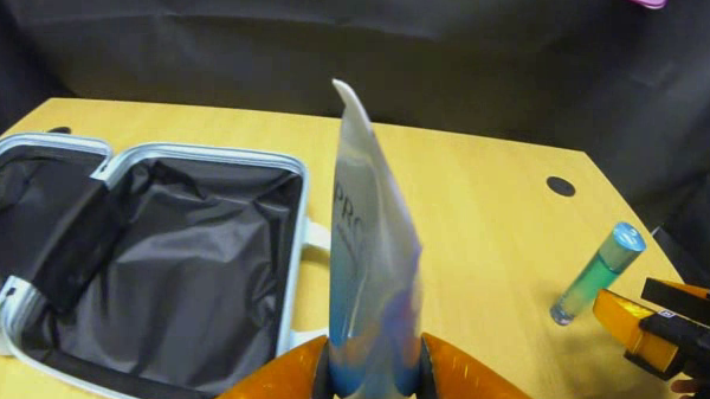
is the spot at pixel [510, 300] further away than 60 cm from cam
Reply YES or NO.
NO

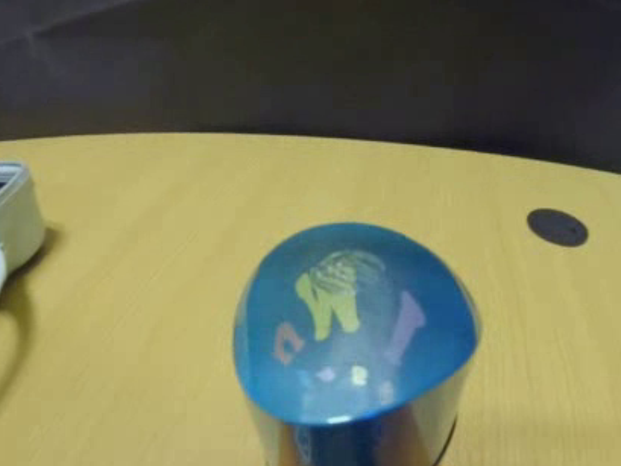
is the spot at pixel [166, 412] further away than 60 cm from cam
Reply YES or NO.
NO

